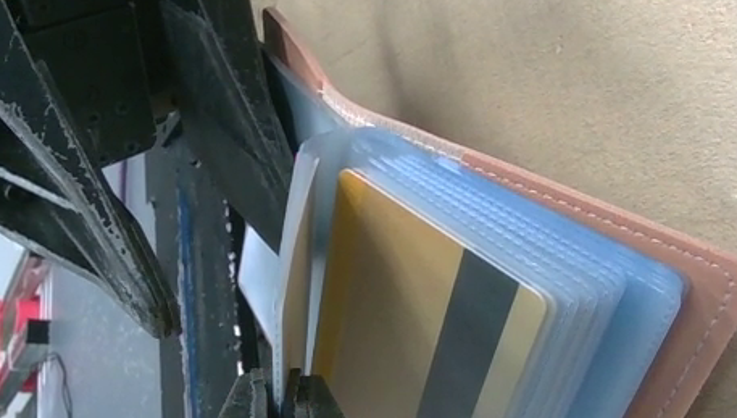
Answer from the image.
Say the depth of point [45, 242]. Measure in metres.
0.187m

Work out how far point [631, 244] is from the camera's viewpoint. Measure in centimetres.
13.1cm

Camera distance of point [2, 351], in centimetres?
97.2cm

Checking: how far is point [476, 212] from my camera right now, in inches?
5.4in

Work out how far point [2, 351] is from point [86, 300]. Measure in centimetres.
44.7cm

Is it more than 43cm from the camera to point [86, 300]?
Yes

